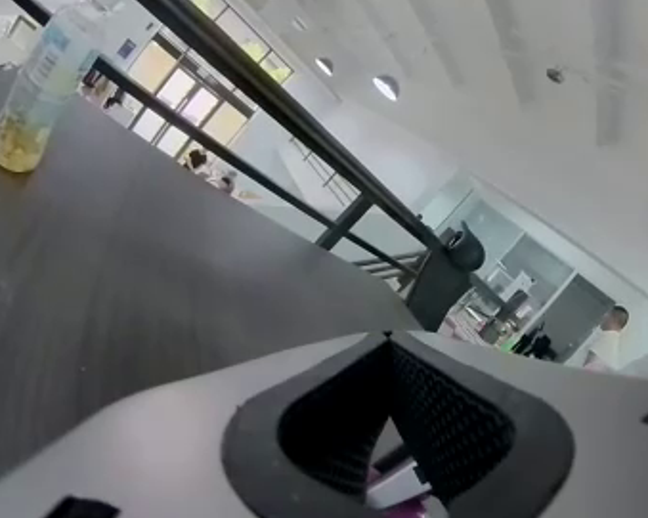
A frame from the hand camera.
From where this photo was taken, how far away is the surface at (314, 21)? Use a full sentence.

The surface at (314, 21) sits 214.3 inches from the camera.

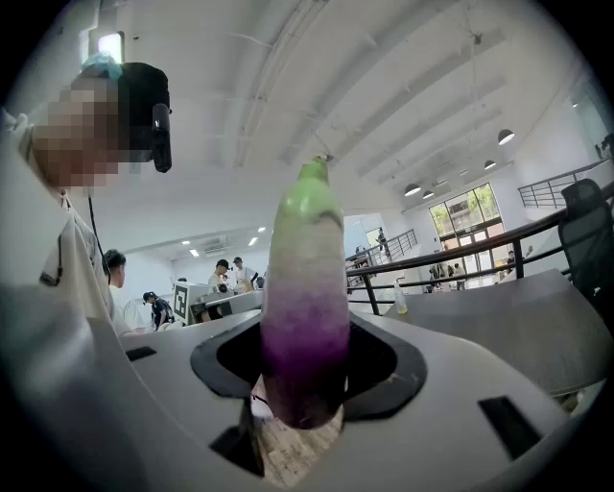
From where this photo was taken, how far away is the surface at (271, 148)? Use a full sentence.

The surface at (271, 148) sits 103.3 inches from the camera.

